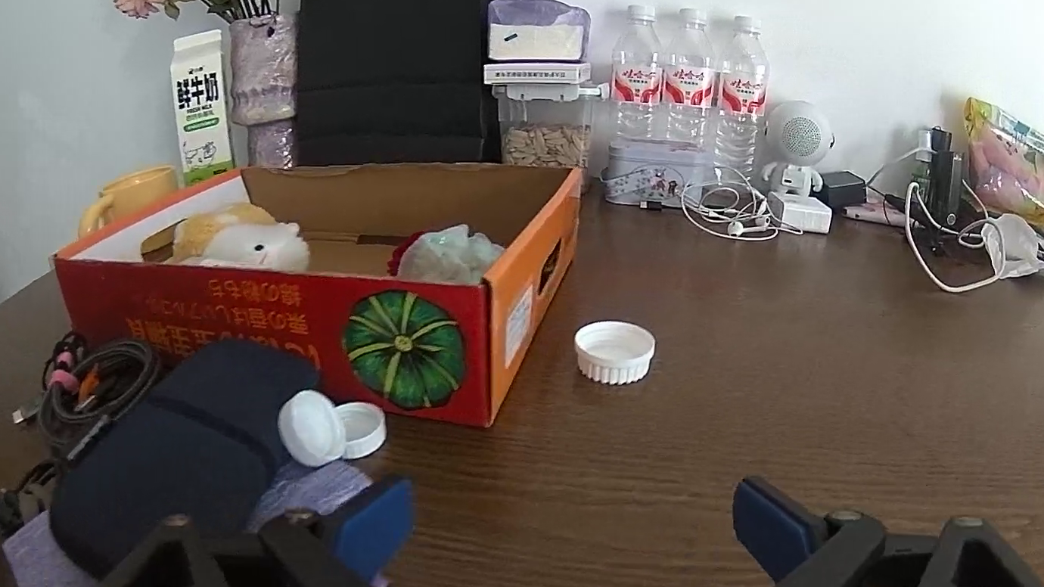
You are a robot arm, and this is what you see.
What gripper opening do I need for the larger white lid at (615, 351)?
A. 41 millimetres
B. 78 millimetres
A
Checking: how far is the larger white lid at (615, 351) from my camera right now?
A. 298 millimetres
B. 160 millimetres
A
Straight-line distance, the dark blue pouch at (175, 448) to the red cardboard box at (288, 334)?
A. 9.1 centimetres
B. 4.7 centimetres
A
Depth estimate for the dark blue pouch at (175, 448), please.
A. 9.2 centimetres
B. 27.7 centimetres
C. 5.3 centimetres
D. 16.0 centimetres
D
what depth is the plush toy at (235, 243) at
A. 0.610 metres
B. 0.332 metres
B
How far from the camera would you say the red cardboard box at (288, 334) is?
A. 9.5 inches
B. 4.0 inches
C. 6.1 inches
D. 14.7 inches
A
